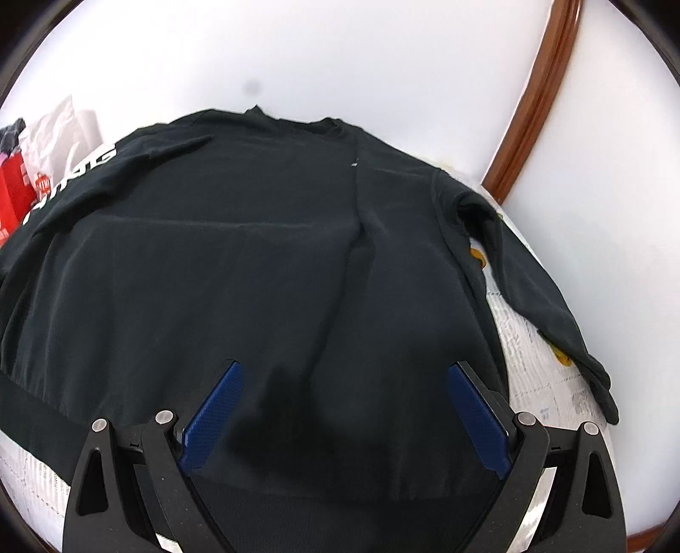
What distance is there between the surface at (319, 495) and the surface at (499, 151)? 70.6 centimeters
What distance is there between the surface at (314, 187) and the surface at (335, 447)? 27.9 centimeters
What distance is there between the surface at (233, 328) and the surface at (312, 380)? 6.1 centimeters
